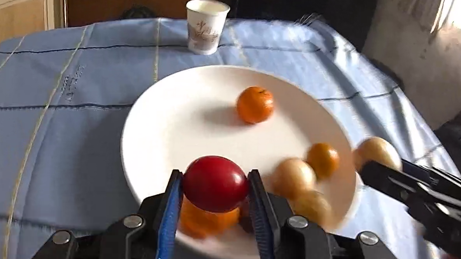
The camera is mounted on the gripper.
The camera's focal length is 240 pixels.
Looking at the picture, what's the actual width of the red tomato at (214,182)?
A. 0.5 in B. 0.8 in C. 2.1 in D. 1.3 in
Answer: D. 1.3 in
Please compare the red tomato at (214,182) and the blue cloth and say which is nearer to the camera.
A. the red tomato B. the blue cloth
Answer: A. the red tomato
